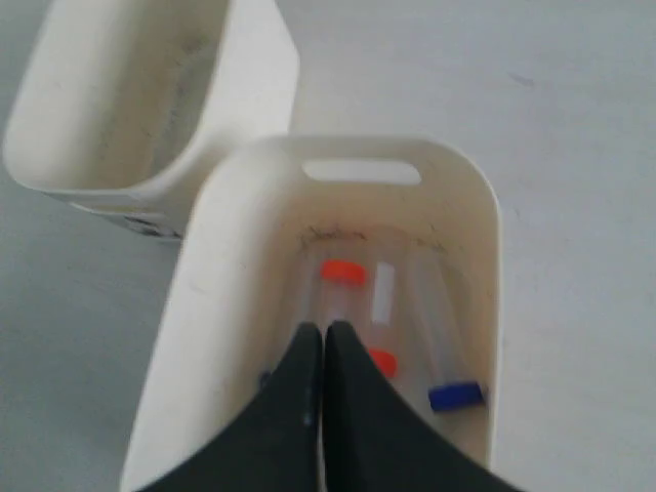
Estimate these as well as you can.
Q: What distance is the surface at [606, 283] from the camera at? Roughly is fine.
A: 35 centimetres or so.
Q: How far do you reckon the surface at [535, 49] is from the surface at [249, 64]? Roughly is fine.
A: That's roughly 24 centimetres.
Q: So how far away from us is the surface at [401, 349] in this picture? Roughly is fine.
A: It's about 38 centimetres away.
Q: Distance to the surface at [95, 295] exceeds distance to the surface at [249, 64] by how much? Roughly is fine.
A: Roughly 10 centimetres farther from the camera.
